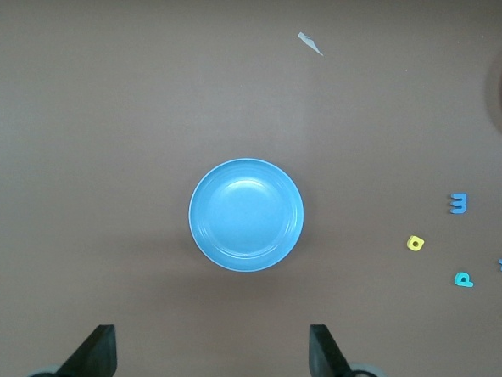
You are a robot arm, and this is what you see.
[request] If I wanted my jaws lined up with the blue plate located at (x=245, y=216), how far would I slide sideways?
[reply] 3.0 centimeters right
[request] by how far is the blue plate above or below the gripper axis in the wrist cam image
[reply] 1.0 centimeters up
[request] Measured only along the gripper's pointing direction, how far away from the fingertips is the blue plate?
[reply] 42.1 centimeters
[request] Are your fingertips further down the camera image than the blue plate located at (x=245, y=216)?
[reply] yes
